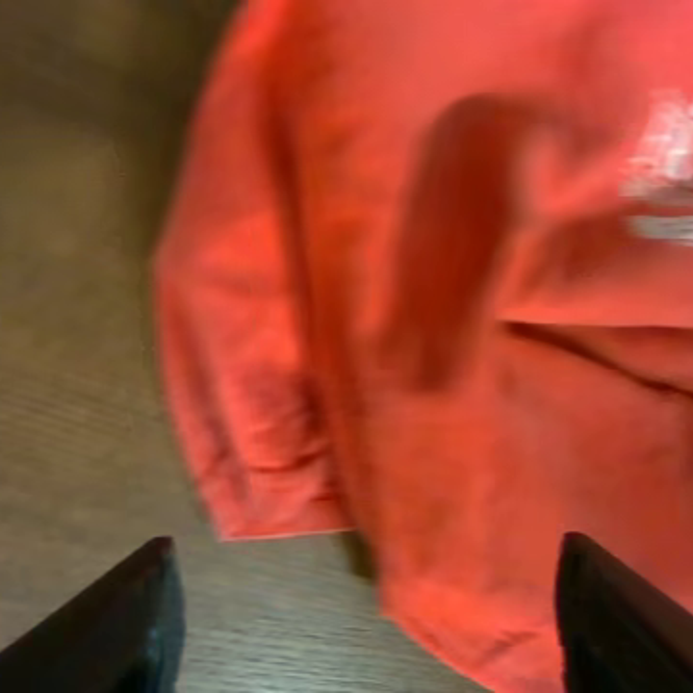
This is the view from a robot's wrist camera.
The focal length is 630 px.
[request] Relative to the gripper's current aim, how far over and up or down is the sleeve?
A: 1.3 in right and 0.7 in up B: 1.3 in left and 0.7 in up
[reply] B: 1.3 in left and 0.7 in up
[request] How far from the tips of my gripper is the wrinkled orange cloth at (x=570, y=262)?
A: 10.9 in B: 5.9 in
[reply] B: 5.9 in
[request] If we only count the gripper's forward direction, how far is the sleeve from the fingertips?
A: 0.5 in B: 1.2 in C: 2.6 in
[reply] C: 2.6 in
